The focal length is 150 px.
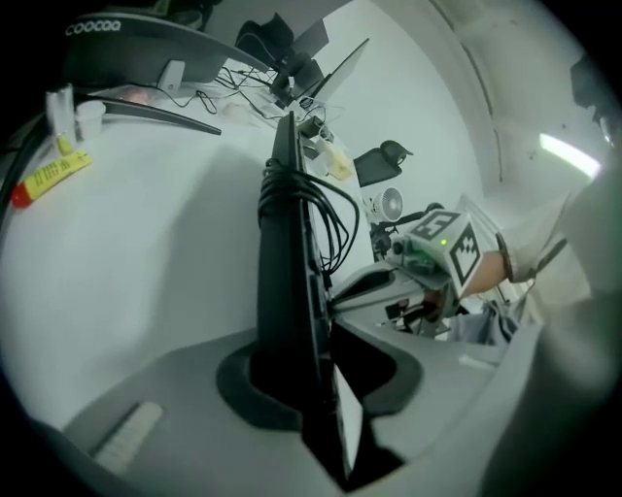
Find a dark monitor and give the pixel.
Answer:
(147,45)

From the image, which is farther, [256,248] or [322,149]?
[322,149]

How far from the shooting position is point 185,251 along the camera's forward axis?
91 millimetres

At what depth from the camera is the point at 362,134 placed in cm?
163.5

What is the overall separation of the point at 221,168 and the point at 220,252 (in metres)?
0.108

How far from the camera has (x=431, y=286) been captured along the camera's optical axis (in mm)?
114

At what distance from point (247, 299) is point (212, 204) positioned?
0.318 feet

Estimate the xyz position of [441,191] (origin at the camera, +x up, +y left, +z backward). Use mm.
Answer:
(863, -1893, -1690)

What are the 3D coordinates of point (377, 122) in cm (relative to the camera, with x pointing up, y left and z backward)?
(170.7, -84.9, -151.2)

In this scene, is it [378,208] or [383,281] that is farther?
[378,208]

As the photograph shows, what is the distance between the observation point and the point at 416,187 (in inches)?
71.44

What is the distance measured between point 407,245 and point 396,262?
0.028 metres

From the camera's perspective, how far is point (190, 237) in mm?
98

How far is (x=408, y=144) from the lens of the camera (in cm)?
155.0

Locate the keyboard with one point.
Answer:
[287, 243]

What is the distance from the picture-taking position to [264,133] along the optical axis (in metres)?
0.253

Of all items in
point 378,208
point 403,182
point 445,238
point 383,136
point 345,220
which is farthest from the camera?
point 403,182

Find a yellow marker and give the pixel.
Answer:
(49,174)

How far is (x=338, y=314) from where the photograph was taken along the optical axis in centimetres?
13.8

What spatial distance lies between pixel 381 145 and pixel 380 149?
4.0cm
